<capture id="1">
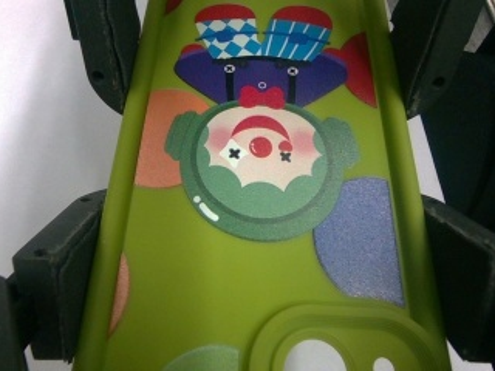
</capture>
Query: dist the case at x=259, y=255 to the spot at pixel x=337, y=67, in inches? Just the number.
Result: 2.1
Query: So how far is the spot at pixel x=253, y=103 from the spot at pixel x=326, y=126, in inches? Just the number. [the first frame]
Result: 0.8
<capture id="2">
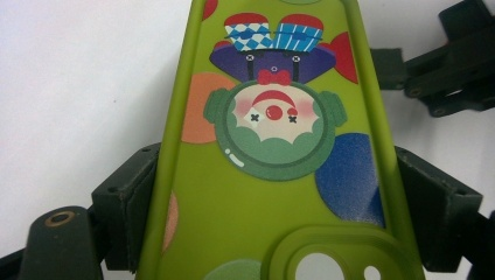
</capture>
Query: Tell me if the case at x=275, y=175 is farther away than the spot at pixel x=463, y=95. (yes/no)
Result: no
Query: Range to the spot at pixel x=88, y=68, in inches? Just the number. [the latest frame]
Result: 6.6
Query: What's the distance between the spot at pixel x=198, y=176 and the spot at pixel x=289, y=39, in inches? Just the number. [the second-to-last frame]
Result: 1.8
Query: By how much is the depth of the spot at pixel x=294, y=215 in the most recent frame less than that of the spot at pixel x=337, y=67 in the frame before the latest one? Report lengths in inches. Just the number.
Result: 0.9
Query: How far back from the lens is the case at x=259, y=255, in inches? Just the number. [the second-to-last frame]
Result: 2.8
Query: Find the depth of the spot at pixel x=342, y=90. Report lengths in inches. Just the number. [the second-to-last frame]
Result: 3.5
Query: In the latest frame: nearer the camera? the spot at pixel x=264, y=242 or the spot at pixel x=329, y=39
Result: spot at pixel x=264, y=242
